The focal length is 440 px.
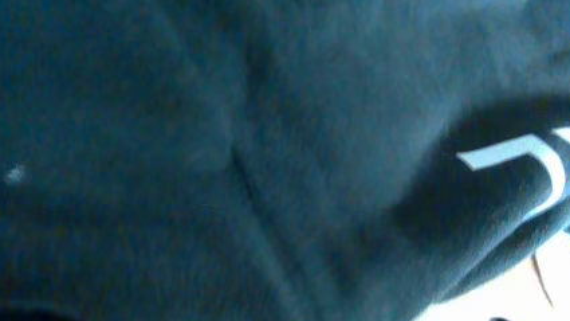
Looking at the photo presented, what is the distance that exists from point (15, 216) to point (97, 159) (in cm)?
2.0

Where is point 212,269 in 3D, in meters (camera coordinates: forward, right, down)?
(0.113, -0.019, 0.028)

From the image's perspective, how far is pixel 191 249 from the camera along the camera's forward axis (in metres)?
0.111

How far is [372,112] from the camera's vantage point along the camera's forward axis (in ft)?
0.539

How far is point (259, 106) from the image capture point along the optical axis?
0.134m

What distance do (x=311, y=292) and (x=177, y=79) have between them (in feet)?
0.244

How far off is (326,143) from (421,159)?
0.198 ft

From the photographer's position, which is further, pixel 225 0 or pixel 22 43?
pixel 225 0

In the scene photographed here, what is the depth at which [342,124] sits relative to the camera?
15.3cm

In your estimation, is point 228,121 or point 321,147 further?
point 321,147

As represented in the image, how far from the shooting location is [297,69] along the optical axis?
0.469ft

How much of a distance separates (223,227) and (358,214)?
0.057 meters

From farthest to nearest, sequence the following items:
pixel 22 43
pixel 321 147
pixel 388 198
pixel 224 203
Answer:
pixel 388 198 > pixel 321 147 > pixel 224 203 > pixel 22 43

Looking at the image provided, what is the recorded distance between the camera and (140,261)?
103 mm

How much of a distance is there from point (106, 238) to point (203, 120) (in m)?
0.039

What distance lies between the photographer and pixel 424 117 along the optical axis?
0.190m

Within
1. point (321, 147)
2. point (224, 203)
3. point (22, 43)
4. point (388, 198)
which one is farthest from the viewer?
point (388, 198)

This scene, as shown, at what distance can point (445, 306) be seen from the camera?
0.661ft

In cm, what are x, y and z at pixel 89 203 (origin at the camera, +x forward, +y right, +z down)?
(10.0, -4.4, 1.0)

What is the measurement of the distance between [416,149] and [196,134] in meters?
0.104

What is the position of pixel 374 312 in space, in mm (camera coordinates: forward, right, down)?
(151, 32, 54)

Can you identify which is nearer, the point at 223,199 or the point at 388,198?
the point at 223,199

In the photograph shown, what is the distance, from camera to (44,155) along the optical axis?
9.4cm
